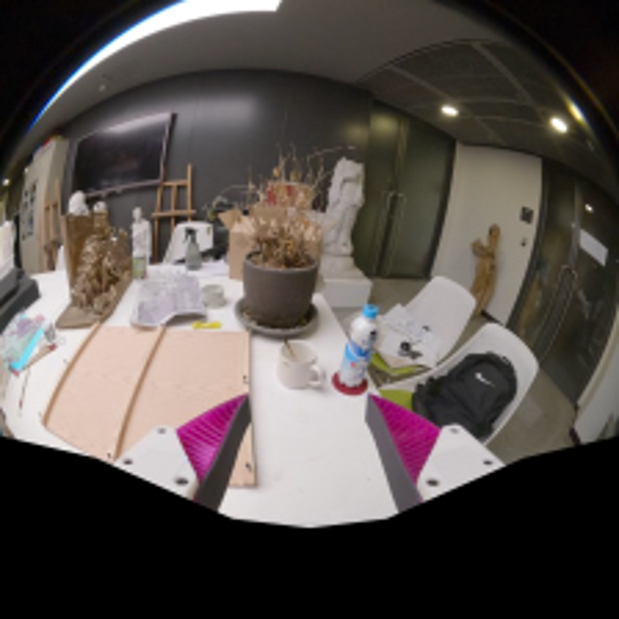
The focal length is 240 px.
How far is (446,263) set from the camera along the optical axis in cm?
365.1

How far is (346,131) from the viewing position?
92.46 inches

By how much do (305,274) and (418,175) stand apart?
3.45 m

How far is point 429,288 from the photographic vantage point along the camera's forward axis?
1.36 meters

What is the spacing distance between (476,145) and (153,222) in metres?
4.83

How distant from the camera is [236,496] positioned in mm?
289

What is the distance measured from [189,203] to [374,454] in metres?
2.67

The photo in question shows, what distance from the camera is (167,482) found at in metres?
0.05

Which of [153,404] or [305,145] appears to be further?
[305,145]

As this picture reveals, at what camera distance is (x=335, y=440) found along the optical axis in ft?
1.39

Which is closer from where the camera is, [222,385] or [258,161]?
[222,385]

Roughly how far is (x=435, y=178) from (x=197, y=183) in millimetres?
3427

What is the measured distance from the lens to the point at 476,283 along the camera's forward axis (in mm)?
2753

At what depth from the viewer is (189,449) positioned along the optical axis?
0.08 meters

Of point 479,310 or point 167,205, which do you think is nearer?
point 167,205

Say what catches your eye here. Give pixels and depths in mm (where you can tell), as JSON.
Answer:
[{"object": "water bottle", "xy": [357, 352]}, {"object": "bench", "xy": [305, 415], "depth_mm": 473}, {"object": "potted plant", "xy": [280, 272], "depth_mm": 618}]

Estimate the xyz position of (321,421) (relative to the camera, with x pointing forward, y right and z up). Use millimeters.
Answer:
(464, 23, -236)

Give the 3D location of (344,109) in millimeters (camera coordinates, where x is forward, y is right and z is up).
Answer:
(2178, 407, 2455)
